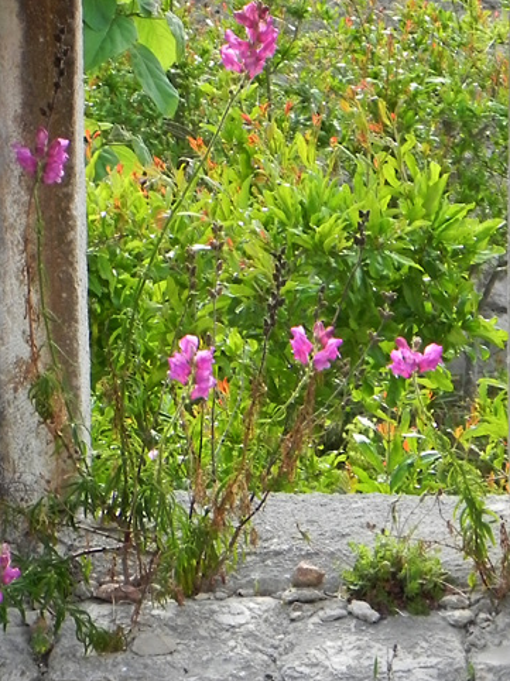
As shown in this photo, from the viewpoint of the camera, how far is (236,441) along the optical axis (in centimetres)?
344

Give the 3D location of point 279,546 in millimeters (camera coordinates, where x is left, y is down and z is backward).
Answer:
(-47, 401, -3373)

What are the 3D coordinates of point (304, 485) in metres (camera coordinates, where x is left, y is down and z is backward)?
(-0.12, 0.36, -4.35)

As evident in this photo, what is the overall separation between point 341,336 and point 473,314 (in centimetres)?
45

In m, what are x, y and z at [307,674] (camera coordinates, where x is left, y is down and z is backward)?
(-0.09, 0.57, -2.96)

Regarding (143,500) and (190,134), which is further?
(190,134)

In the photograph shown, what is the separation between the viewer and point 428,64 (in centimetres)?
697

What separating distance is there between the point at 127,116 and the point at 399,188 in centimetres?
176

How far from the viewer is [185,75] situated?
689cm

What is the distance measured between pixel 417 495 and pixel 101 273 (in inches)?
56.8

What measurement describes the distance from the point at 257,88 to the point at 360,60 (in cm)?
47

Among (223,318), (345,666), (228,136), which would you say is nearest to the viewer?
(345,666)

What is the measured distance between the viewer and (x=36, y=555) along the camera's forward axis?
313 centimetres

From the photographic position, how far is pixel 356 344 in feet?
15.6

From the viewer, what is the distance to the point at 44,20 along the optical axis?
10.4ft

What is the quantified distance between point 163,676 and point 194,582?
25 cm

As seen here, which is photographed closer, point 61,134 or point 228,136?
point 61,134

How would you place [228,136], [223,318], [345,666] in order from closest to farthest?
1. [345,666]
2. [223,318]
3. [228,136]

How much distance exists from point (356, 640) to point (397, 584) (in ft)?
0.58

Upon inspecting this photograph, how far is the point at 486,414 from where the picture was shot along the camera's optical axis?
4.89 m

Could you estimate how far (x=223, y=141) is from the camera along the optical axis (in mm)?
6040

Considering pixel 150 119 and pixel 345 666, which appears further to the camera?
pixel 150 119

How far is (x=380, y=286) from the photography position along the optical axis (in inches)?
186
